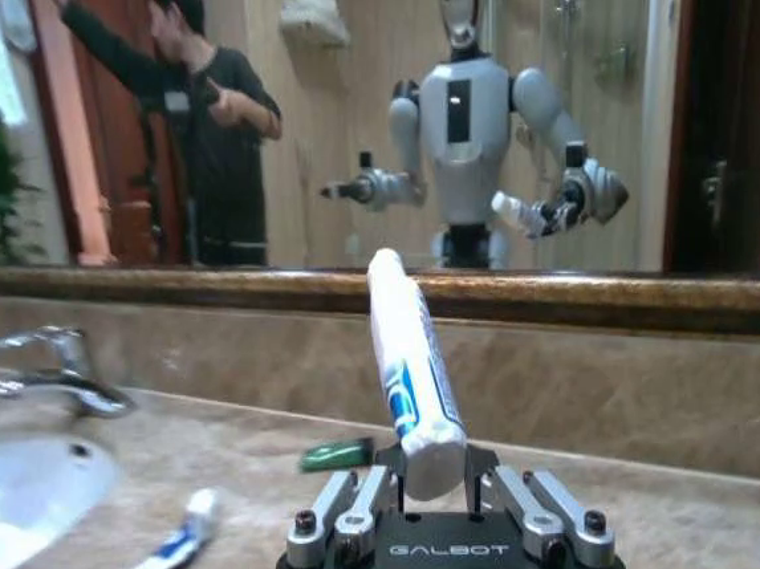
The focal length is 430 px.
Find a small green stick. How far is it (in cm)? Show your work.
Location: (336, 456)
Opposite edges: (300, 461), (373, 451)
Size in pixels = √((373 − 300)² + (461 − 451)²) = 74 px
True size ≈ 9.8 cm
Distance from the camera = focal length × true size ÷ size in pixels = 430 × 9.8 ÷ 74 = 56.9 cm
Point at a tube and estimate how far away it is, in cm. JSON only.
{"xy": [411, 383], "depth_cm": 21.7}
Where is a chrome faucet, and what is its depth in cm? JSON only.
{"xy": [57, 374], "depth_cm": 68.7}
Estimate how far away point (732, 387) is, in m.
0.484
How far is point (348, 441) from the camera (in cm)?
57.8
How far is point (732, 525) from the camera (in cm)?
44.2
